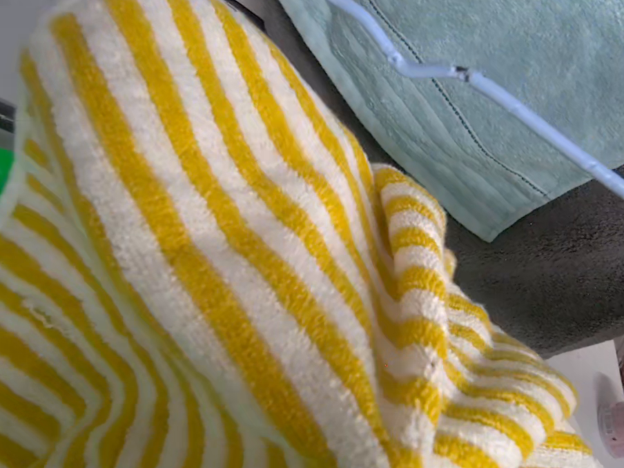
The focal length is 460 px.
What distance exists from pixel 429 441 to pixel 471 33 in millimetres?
269

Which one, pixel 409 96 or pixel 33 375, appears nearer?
pixel 33 375

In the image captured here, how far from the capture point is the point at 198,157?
5.00 inches

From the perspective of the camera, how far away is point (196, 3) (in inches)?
5.60

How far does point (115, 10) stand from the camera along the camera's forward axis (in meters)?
0.14

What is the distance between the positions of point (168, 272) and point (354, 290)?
0.04 metres

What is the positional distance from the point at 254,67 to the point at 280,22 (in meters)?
0.27

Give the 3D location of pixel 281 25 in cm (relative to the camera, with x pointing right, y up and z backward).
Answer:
(-2.0, 15.7, -39.4)

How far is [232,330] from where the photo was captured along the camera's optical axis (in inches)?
4.14

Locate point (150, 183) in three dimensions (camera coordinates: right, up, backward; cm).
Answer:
(-3.7, 1.1, -12.1)

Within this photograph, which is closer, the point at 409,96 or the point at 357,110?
the point at 409,96

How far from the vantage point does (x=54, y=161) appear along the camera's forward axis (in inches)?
5.10

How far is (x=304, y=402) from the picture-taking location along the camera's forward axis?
0.316ft

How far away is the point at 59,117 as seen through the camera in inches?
5.08

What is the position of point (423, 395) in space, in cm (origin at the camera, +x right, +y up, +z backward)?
(2.4, -3.3, -9.6)

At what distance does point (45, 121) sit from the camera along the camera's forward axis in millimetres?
132

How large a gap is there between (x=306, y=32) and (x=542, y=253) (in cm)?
24.1

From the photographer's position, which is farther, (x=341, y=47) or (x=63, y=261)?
(x=341, y=47)

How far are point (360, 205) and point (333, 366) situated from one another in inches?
2.26

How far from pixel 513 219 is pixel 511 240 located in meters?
0.02

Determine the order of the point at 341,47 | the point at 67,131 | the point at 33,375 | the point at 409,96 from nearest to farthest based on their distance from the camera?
the point at 67,131 < the point at 33,375 < the point at 409,96 < the point at 341,47

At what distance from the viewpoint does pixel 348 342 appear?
10.4cm

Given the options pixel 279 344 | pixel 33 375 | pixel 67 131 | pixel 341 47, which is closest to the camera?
pixel 279 344
